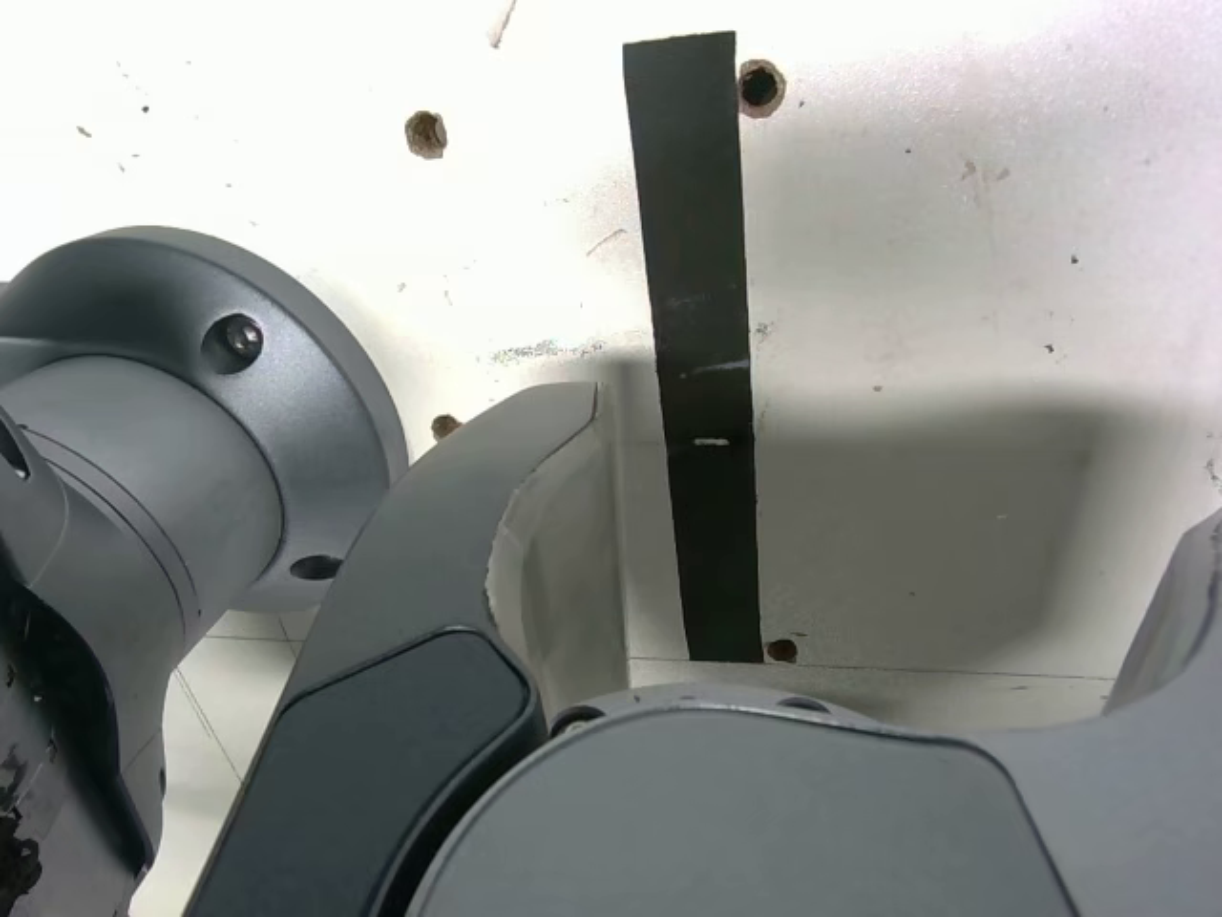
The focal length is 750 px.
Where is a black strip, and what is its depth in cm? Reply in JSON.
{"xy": [680, 85], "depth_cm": 13.4}
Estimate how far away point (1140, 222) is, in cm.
13.2
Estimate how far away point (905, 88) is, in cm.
12.8
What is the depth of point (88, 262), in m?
0.159
